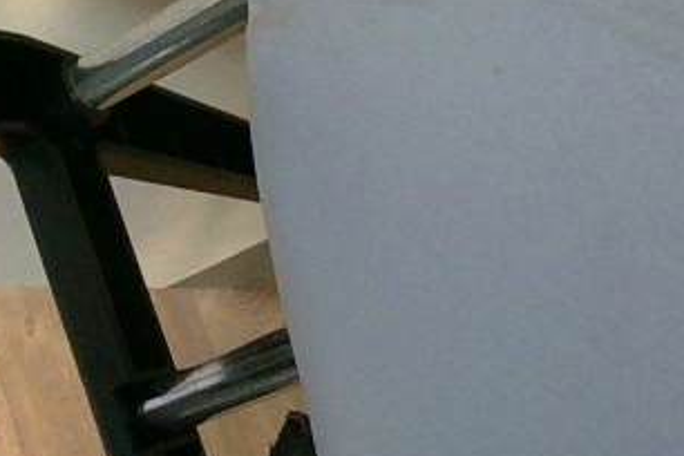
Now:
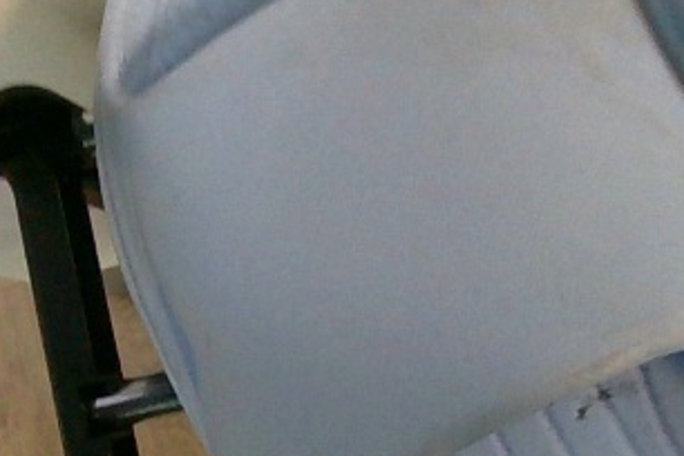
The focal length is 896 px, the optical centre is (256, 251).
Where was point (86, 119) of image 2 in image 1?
[79, 72]
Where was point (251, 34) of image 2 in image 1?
moved
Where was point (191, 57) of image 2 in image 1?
moved
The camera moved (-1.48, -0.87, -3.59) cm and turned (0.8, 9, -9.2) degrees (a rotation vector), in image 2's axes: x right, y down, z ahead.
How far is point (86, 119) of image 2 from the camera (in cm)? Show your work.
Same point in image 1: (79, 72)
Lens distortion: small
With the camera's turn undone = (79, 72) rotated by (-0.8, -9, 9.2) degrees = (-40, 39)
Parallax in x = -40 - 86 = -126 px
Pixels from centre = -40 - 256 = -296 px
Depth = (focal length * move right - pixels from centre * move ahead) / parallax = (896 * (-1.48) - (-296) * (-3.59)) / (-126) = (-1326.08 - 1062.64) / (-126) = -2388.72 / (-126) = 19.0 cm
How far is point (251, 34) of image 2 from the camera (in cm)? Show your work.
Same point in image 1: it moved, so can't triangulate
Depth ≈ 15.8 cm
